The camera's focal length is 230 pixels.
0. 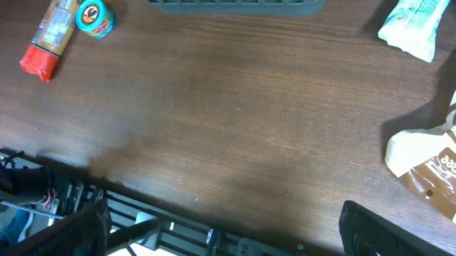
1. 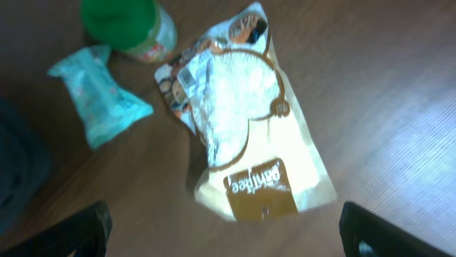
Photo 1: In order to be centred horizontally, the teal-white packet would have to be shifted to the right.
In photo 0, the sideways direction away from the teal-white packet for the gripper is left.
